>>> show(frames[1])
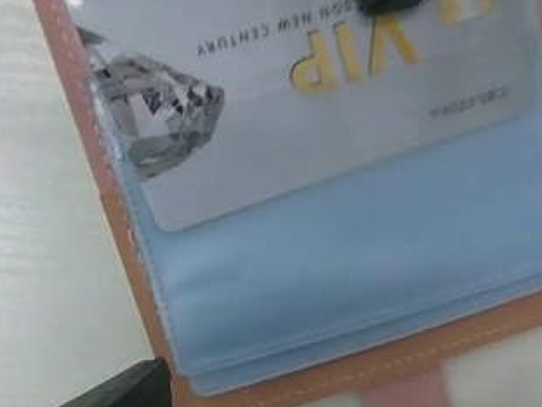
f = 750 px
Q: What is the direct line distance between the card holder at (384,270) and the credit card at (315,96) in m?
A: 0.040 metres
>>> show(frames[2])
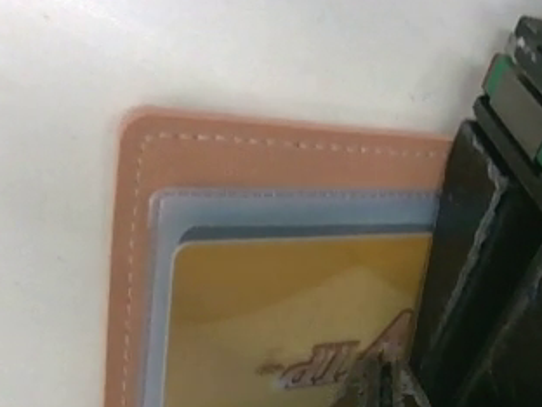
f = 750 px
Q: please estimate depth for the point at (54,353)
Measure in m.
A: 0.138 metres
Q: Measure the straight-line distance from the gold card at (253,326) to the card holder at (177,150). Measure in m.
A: 0.035 metres
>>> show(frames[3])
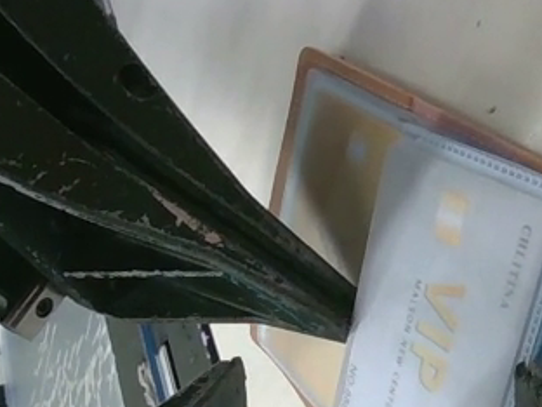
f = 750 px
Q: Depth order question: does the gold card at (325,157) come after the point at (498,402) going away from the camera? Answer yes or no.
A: Yes
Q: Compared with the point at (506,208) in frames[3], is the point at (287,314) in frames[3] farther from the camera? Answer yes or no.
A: Yes
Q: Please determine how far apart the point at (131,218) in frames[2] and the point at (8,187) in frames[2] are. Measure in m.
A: 0.019 metres
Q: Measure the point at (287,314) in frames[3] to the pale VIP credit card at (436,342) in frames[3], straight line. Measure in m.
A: 0.047 metres
